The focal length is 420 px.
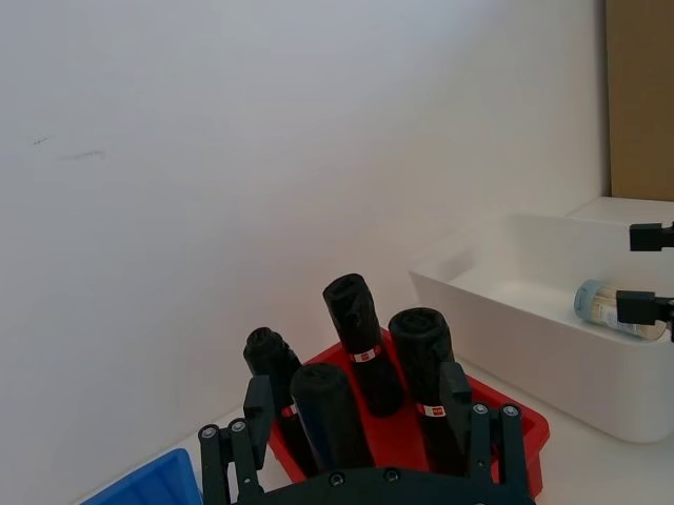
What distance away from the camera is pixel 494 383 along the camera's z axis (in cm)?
45.1

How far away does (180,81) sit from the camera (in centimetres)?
44.2

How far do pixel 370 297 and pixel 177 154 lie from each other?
0.260 meters

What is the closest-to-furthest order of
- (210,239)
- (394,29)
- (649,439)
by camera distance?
(649,439) < (210,239) < (394,29)

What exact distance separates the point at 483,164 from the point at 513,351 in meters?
0.357

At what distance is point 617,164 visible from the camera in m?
0.779

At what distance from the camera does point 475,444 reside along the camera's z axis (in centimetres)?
14.5

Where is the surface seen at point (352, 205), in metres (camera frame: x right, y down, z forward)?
(0.018, -0.056, 0.568)

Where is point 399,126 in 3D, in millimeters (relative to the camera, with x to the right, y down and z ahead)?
(85, -167, 580)

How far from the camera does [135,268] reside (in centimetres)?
45.0

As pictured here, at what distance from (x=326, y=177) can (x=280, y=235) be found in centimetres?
9.7

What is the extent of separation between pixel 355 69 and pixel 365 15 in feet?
0.224

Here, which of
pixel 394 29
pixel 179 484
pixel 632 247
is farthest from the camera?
pixel 394 29

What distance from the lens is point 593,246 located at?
0.494 meters

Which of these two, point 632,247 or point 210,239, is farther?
point 210,239

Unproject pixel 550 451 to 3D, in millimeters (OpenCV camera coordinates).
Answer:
(187, 182, 364)

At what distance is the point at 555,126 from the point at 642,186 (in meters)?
0.205

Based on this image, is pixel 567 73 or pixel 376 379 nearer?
pixel 376 379

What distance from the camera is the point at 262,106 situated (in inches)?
19.19

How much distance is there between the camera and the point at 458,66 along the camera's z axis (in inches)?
23.80

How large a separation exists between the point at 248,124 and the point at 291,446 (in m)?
0.348

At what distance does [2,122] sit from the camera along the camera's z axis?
0.377 meters

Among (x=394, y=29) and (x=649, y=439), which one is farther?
(x=394, y=29)
